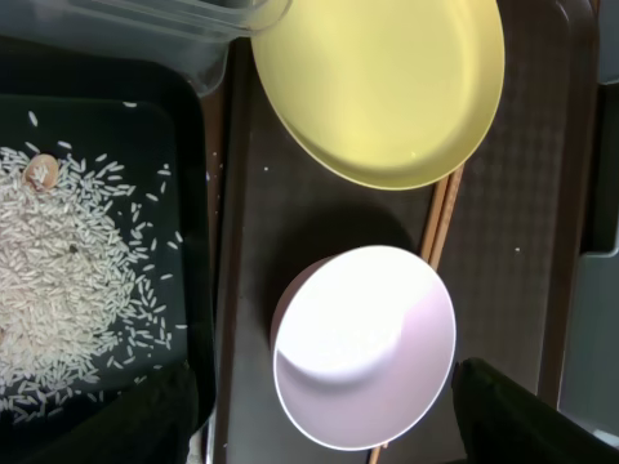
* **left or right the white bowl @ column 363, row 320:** Right
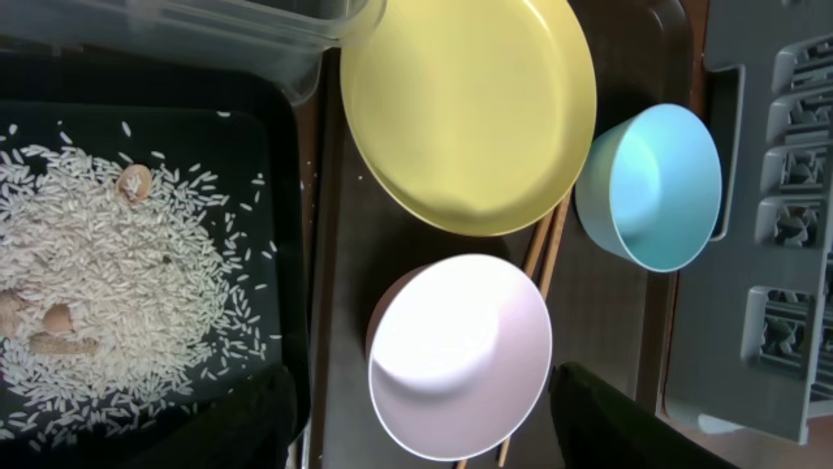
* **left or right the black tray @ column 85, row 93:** Left
